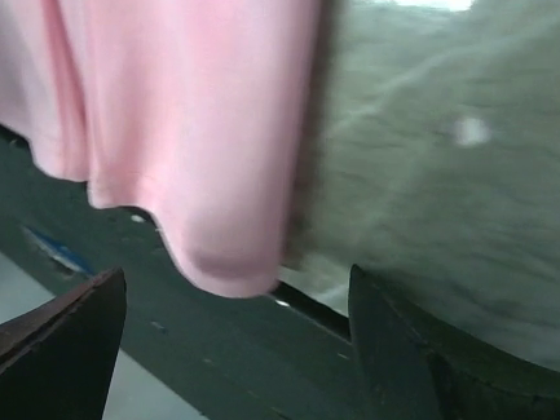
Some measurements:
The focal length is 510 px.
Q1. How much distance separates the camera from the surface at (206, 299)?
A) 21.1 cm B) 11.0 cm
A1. A

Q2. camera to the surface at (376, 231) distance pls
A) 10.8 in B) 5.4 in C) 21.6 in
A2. B

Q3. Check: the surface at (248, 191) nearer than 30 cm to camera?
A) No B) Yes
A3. B

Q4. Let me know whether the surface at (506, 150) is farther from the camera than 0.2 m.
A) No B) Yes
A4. A

